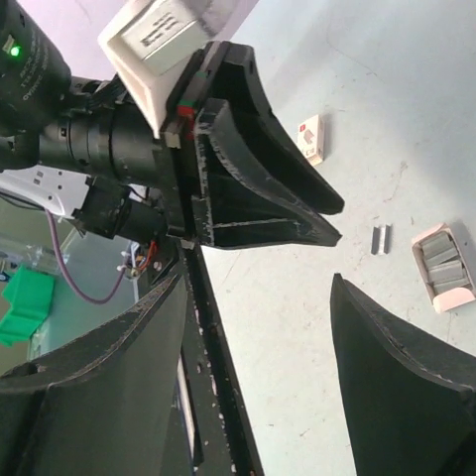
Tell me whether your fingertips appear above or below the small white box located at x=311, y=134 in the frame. below
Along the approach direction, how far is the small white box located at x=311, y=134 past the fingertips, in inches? 12.1
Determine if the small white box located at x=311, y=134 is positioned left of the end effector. nope
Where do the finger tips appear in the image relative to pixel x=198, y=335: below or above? above
